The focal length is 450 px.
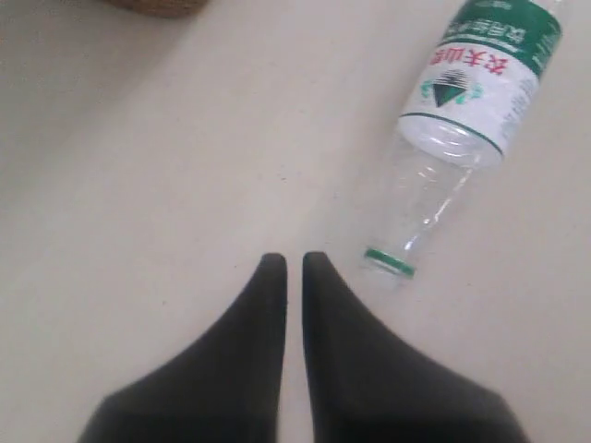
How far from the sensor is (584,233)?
0.302m

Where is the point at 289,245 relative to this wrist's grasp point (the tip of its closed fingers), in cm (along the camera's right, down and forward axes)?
(-0.5, 0.0, 20.2)

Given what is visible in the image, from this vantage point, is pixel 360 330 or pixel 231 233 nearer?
pixel 360 330

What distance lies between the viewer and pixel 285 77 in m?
0.355

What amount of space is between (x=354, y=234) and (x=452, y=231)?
2.63 inches

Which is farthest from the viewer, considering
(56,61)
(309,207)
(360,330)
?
(56,61)

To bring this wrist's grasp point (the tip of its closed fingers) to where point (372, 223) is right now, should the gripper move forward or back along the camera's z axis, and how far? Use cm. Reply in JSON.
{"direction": "forward", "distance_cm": 19.9}

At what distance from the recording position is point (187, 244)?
0.330 meters

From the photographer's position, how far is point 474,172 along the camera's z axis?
31.9 cm

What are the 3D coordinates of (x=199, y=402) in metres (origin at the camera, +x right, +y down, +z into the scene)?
(-0.012, 0.026, 0.059)

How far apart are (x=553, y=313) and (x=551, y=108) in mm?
142

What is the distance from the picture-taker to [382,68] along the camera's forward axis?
0.347 meters

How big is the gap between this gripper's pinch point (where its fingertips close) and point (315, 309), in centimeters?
2.9

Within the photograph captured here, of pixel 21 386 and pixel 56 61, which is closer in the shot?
pixel 21 386

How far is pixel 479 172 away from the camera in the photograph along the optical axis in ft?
1.048

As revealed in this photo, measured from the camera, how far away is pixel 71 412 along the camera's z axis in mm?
308

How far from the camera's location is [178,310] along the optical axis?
318 millimetres

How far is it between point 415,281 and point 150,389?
10.38 inches

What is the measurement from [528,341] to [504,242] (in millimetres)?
64

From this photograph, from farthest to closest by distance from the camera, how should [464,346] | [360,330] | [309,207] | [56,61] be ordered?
1. [56,61]
2. [309,207]
3. [464,346]
4. [360,330]

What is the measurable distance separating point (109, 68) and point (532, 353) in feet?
1.223

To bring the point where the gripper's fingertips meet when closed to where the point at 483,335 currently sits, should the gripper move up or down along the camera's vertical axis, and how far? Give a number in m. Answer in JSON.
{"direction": "down", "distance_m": 0.054}

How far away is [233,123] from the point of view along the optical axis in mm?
350

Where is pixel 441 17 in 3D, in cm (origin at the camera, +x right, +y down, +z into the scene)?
(11.3, -14.1, 35.1)

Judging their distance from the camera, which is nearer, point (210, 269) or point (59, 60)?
point (210, 269)

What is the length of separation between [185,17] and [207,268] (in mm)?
208

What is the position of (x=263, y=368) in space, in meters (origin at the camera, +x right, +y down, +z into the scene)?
(-0.005, 0.027, 0.072)
